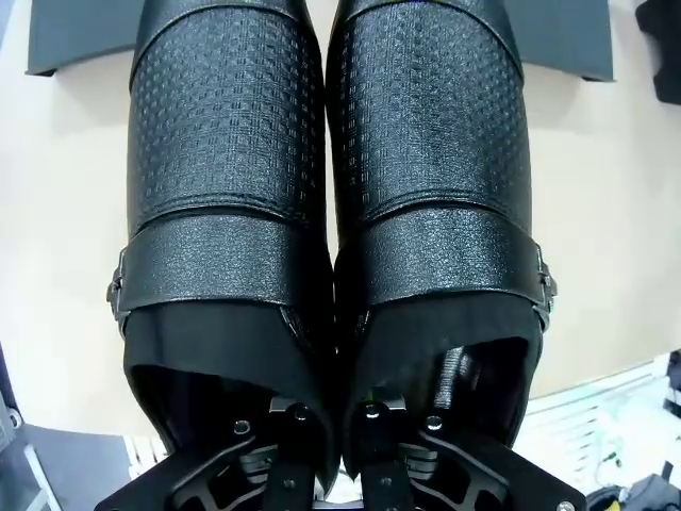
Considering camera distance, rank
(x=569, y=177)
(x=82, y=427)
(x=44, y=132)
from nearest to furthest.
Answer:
1. (x=44, y=132)
2. (x=82, y=427)
3. (x=569, y=177)

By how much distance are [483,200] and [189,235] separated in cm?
8.3

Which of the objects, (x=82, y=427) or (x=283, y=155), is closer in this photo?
(x=283, y=155)

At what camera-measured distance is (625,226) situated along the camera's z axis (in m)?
0.397

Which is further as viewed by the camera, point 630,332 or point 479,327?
point 630,332

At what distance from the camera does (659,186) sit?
403 millimetres

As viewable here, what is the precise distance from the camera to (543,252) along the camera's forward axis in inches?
14.95

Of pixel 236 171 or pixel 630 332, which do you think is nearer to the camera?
pixel 236 171

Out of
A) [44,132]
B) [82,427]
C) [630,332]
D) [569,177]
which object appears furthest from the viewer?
[630,332]

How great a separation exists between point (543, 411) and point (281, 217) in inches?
25.12

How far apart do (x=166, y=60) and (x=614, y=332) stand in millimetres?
537

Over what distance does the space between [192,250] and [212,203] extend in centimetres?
1.4

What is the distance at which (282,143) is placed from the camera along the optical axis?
0.354ft

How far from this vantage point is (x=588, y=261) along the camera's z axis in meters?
0.391

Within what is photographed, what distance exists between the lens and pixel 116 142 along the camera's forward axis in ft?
1.008

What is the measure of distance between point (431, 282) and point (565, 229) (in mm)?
366

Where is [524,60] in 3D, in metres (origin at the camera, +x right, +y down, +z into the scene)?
(0.170, -0.185, 0.294)

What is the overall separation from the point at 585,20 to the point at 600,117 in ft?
0.445

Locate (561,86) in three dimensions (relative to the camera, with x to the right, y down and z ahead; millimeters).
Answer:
(258, -203, 366)

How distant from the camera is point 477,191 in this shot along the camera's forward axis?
106mm

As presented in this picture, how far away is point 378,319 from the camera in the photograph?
4.00 inches

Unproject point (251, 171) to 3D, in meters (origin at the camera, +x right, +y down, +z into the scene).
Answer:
(-0.024, -0.025, 0.103)

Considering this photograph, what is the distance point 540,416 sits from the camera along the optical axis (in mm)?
558
